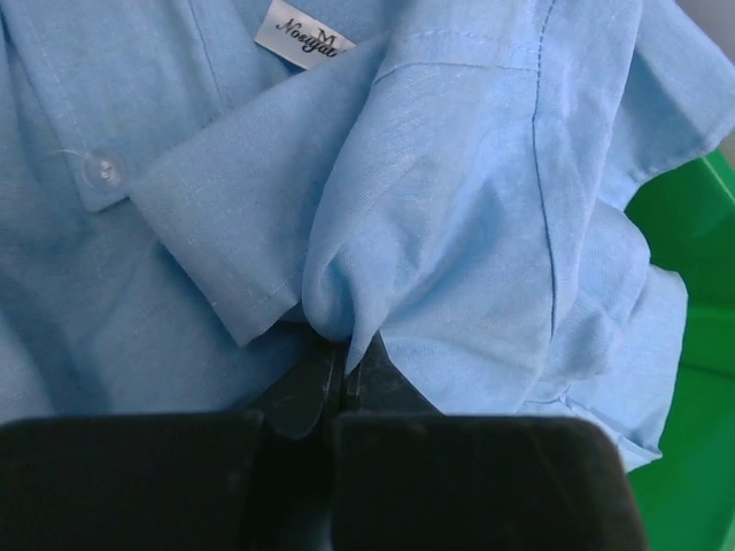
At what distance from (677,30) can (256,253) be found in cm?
14.8

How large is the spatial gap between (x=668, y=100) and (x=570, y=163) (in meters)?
0.046

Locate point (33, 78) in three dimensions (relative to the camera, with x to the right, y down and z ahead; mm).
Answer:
(-96, -58, 127)

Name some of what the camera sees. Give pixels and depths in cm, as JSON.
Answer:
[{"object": "light blue shirt", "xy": [459, 207], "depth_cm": 12.9}]

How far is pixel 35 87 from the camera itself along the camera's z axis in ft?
0.417

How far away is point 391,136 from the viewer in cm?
11.1

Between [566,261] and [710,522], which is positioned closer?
[566,261]

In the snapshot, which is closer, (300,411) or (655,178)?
(300,411)

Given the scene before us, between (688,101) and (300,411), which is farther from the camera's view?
(688,101)

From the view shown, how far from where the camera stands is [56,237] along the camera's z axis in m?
0.129

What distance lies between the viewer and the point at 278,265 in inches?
4.65

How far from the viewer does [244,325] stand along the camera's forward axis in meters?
0.117

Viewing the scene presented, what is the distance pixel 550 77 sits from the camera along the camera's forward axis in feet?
0.435

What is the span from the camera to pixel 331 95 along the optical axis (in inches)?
5.05

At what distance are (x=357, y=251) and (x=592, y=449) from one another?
83 mm

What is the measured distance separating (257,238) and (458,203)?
5.7 cm

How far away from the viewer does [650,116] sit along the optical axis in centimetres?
15.1

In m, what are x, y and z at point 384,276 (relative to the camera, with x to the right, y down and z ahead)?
(0.003, -0.001, 0.113)
